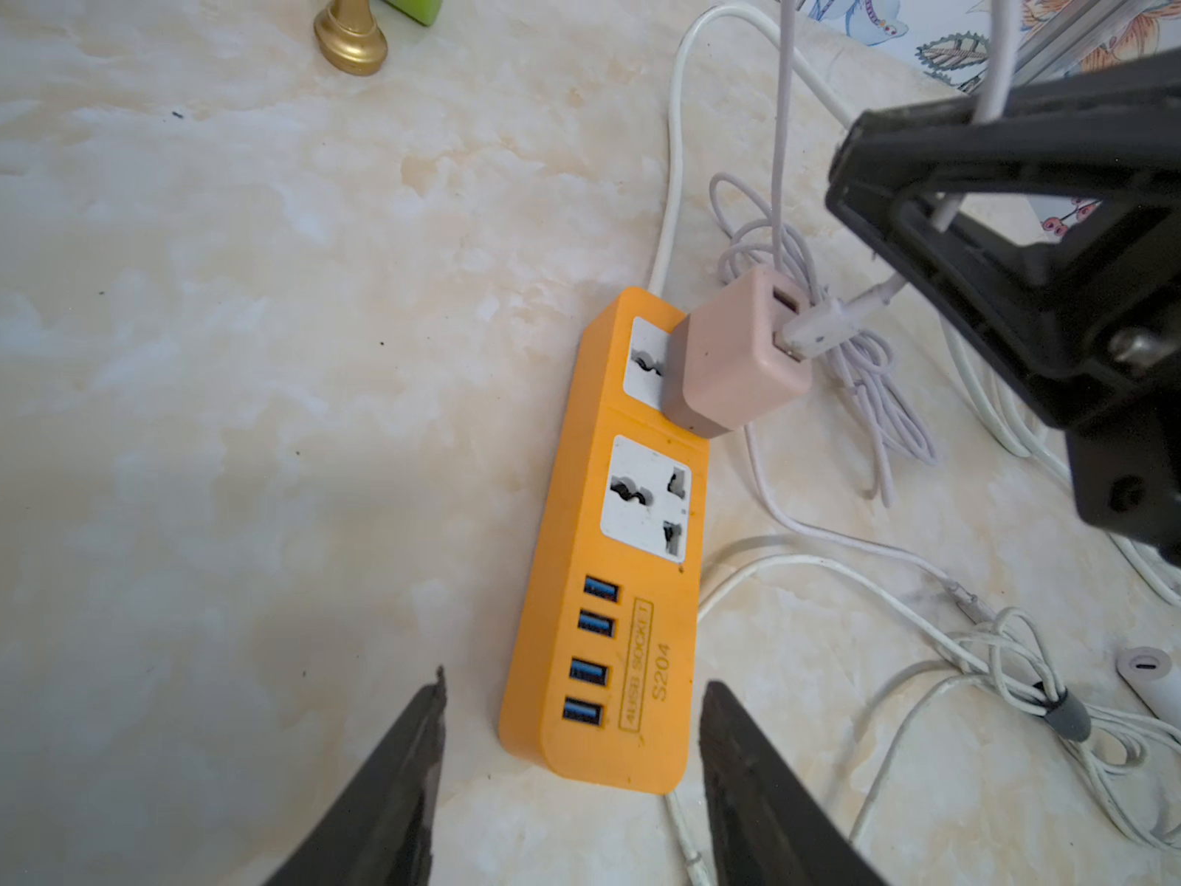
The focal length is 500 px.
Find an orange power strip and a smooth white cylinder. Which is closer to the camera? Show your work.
Orange power strip: pixel (595, 715), depth ≈ 13.6 cm
Smooth white cylinder: pixel (1151, 675), depth ≈ 28.9 cm
Compare the depths: 13.6 < 28.9
Closer to the camera: orange power strip
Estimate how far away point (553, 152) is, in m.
0.253
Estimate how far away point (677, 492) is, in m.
0.172
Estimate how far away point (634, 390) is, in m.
0.177
